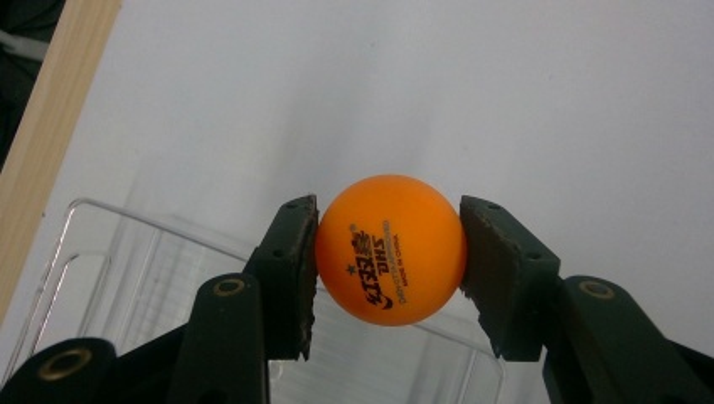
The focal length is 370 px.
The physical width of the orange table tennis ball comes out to 34 millimeters.
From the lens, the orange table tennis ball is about 75 millimeters away.
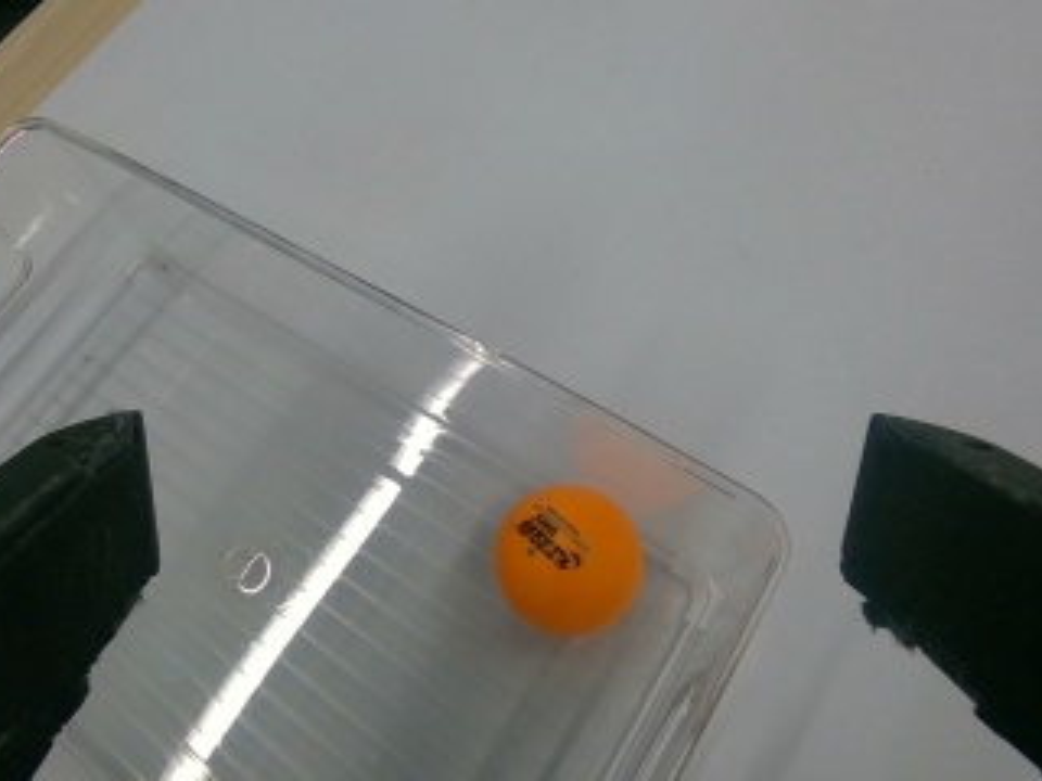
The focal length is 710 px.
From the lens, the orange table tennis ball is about 180 millimeters away.
